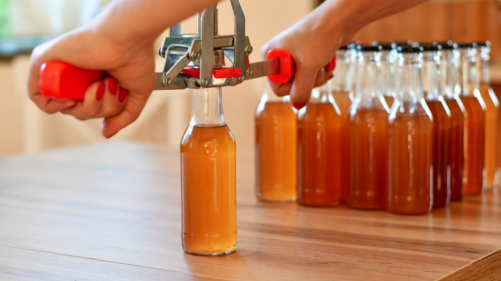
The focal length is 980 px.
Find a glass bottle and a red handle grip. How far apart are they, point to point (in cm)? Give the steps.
Glass bottle: at (209, 178), depth ≈ 104.6 cm
Red handle grip: at (289, 65), depth ≈ 118.6 cm
Offset across the image ≈ 15.9 cm
Depth offset = 118.6 - 104.6 = 14.0 cm
Straight-line distance = sqrt(offset across the image^2 + depth offset^2) = sqrt(15.9^2 + 14.0^2) = 21.2 cm
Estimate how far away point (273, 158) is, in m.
1.326
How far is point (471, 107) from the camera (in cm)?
137.4
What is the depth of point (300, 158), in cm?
128.6
